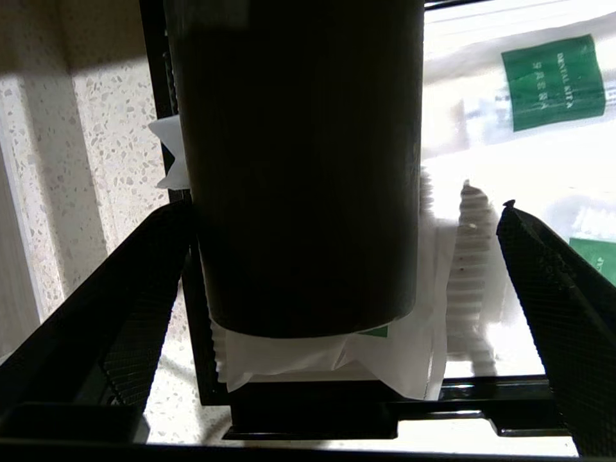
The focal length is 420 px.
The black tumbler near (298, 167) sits 10.3 cm from the camera.
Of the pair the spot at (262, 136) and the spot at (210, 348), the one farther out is the spot at (210, 348).
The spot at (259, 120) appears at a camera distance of 10.1 cm.
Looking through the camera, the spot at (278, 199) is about 10.7 cm away.
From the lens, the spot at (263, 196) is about 10.8 cm away.
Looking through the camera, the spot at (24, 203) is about 21.8 cm away.
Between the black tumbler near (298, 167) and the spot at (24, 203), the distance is 18.7 cm.
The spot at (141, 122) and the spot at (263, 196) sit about 17.3 cm from each other.
